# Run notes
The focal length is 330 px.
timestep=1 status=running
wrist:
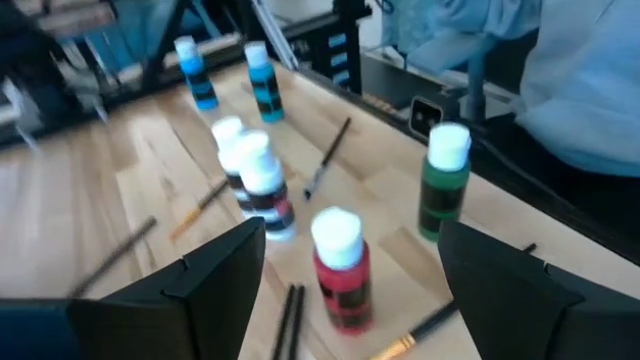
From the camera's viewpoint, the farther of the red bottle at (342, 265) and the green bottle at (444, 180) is the green bottle.
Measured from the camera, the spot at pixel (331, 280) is 18.4 centimeters away.
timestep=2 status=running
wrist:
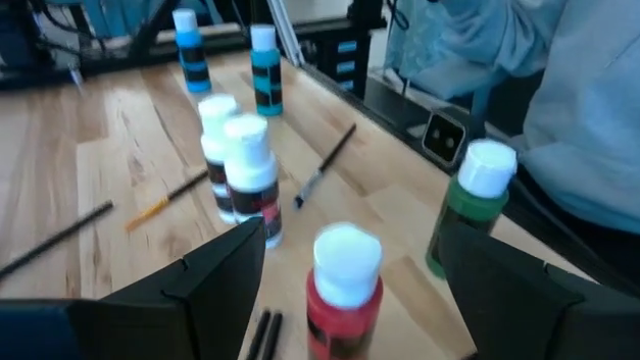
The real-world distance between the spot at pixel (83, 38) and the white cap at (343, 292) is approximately 64.8 centimeters.
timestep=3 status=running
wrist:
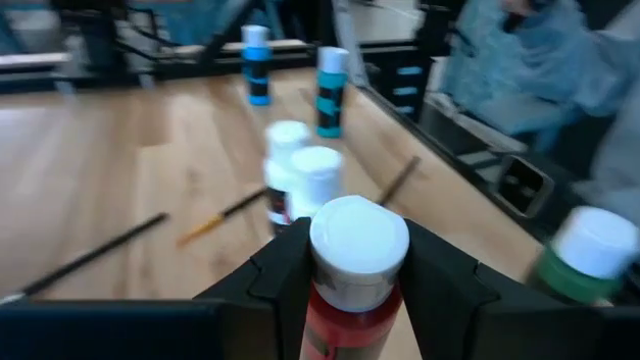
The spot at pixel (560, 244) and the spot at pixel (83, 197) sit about 36.3 centimeters from each other.
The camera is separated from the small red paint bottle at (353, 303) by 8.8 centimeters.
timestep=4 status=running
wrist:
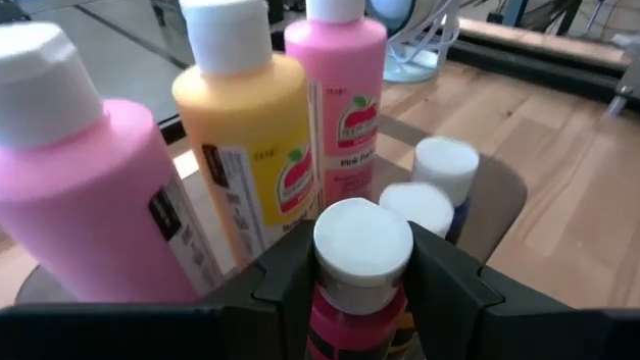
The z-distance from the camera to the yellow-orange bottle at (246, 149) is 11.5 centimeters.
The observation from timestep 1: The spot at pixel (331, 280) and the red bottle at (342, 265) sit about 1.3 centimeters from each other.
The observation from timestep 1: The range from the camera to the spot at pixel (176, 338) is 5.4 centimeters.
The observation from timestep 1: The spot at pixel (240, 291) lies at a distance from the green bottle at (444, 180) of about 18.5 centimeters.
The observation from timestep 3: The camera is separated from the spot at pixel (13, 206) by 28.7 centimeters.
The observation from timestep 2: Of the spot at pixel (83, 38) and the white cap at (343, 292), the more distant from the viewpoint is the spot at pixel (83, 38).
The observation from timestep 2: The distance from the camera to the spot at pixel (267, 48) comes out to 36.9 centimeters.
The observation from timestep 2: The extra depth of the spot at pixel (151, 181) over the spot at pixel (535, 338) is 25.1 centimeters.
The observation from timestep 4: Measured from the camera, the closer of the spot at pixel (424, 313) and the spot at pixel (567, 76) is the spot at pixel (424, 313).
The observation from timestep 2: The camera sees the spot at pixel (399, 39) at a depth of 232.2 centimeters.
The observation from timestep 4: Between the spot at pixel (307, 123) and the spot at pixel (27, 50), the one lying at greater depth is the spot at pixel (307, 123).
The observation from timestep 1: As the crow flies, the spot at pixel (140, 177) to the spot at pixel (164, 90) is 25.9 centimeters.
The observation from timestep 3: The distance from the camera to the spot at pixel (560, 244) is 15.9 centimeters.
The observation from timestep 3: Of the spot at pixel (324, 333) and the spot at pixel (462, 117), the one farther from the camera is the spot at pixel (462, 117).
